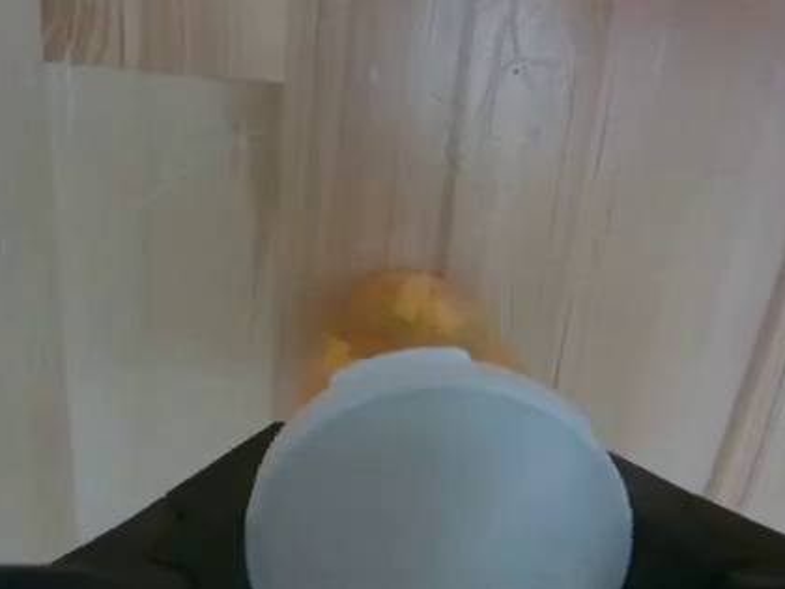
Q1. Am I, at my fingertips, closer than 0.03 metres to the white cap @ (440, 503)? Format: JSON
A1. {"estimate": false}

